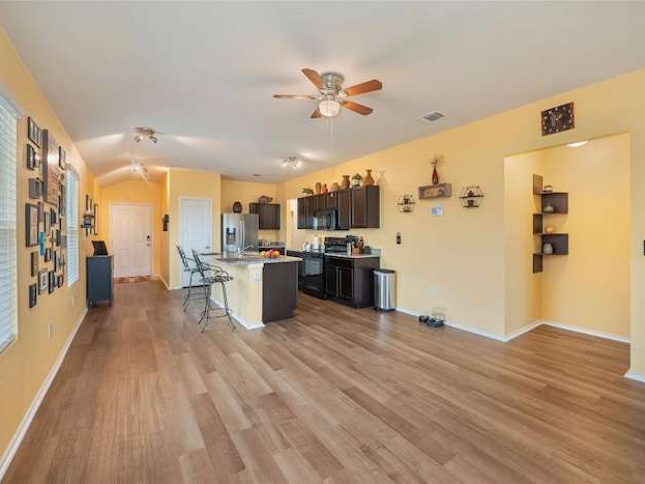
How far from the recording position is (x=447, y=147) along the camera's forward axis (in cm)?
413

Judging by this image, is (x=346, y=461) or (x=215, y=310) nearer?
(x=346, y=461)

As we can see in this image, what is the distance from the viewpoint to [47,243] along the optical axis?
2.56 m

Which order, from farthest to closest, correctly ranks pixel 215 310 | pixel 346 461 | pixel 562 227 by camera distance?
pixel 215 310 > pixel 562 227 > pixel 346 461

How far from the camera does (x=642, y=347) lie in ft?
8.62

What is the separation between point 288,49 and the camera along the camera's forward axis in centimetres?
221

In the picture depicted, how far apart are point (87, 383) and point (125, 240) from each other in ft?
21.5

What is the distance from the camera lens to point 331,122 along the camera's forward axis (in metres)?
3.79

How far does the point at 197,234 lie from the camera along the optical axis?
694 cm

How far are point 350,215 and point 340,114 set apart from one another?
7.44ft

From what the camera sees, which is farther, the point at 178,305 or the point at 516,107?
the point at 178,305

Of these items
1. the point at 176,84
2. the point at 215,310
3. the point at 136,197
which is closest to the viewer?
the point at 176,84

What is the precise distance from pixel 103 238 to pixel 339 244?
6.18 metres

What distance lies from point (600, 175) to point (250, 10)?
4451 millimetres

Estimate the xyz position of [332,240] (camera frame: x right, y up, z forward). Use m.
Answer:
(0.21, 0.02, 6.20)

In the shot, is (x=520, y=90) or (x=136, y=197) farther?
(x=136, y=197)

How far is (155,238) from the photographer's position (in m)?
8.50

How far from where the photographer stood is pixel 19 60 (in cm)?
208

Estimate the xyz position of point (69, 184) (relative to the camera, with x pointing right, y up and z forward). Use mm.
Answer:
(-3333, 751, 3915)

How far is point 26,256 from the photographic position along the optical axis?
6.85ft

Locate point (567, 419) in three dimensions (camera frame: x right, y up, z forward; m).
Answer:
(1.72, -1.24, 2.10)

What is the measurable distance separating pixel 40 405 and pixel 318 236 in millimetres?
5210

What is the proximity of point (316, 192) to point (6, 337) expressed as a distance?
5.50 metres
